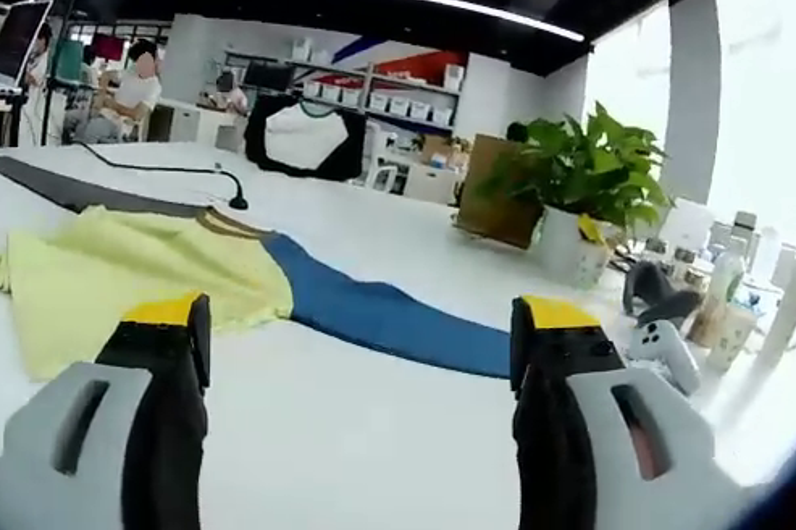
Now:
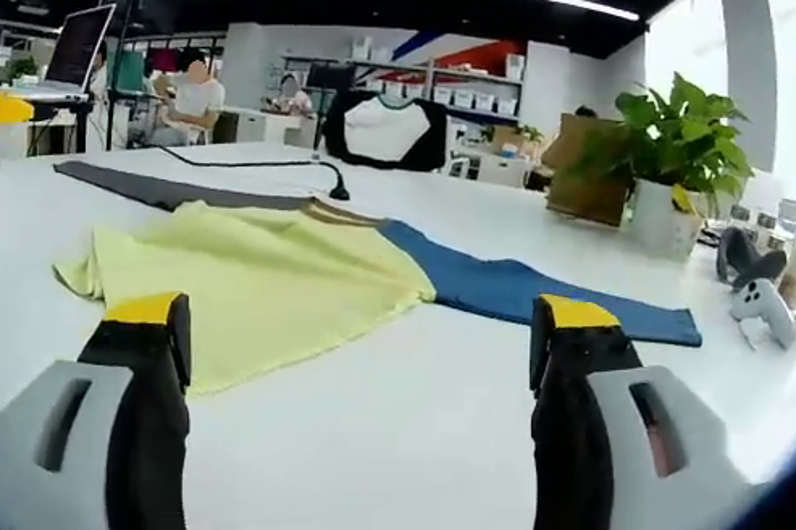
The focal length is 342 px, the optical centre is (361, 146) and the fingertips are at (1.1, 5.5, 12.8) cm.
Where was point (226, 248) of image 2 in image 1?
[117, 253]
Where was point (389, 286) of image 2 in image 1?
[250, 300]
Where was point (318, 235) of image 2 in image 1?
[198, 245]
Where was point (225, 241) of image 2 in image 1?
[117, 247]
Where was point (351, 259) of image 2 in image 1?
[223, 271]
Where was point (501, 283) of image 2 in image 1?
[367, 305]
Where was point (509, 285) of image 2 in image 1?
[375, 307]
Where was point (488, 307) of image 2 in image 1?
[341, 329]
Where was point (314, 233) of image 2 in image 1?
[195, 243]
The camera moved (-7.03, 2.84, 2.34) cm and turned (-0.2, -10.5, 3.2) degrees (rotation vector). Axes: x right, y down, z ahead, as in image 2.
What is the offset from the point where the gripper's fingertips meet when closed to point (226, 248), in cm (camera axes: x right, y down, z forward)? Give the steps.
Same point in image 1: (117, 253)
Lens distortion: too large to triangulate
Estimated depth ≈ 31.0 cm
Right of the camera ≈ -13.3 cm
Down from the camera ≈ 10.1 cm
Offset = (right, down, depth) - fingertips = (-13.3, 10.1, 31.0) - (1.1, 5.5, 12.8) = (-14.4, 4.6, 18.2) cm
Between the fingers? no
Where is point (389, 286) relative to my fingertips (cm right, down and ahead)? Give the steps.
Same point in image 1: (250, 300)
Lens distortion: too large to triangulate
Estimated depth ≈ 29.9 cm
Right of the camera ≈ 2.7 cm
Down from the camera ≈ 13.1 cm
Offset = (right, down, depth) - fingertips = (2.7, 13.1, 29.9) - (1.1, 5.5, 12.8) = (1.6, 7.6, 17.1) cm
Between the fingers? no
